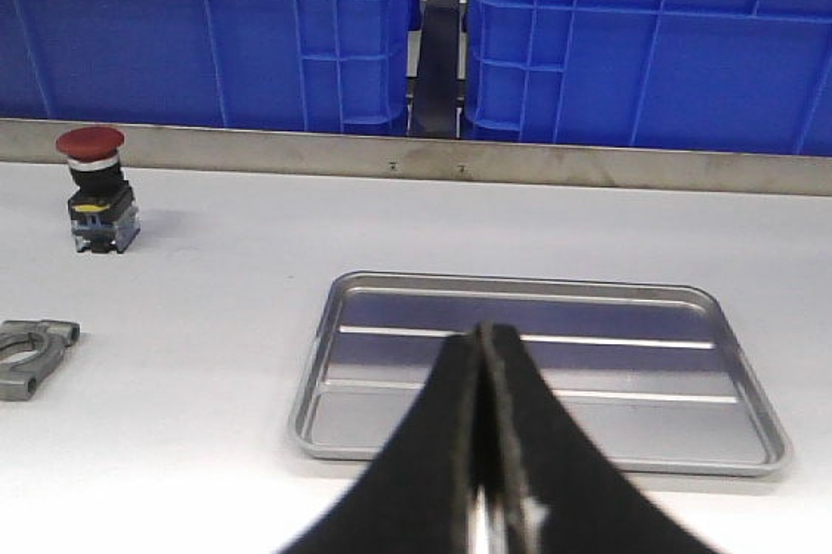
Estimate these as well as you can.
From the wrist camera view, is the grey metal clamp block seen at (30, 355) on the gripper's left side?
Yes.

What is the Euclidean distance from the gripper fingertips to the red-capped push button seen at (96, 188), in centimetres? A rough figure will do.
Around 40 cm.

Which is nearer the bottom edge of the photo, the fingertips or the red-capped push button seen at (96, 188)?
The fingertips.

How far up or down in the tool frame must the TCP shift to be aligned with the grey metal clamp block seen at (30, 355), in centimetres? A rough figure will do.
Down: 14 cm.

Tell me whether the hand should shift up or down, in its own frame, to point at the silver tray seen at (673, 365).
Down.

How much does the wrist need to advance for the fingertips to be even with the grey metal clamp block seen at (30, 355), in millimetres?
Around 227 mm.

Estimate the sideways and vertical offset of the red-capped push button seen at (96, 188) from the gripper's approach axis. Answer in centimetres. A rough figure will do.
Left: 23 cm, down: 9 cm.

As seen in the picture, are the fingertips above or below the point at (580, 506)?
Above.

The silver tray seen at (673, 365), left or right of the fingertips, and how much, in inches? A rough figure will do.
Right: 4 in.

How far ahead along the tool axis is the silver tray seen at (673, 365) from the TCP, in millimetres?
Around 228 mm.

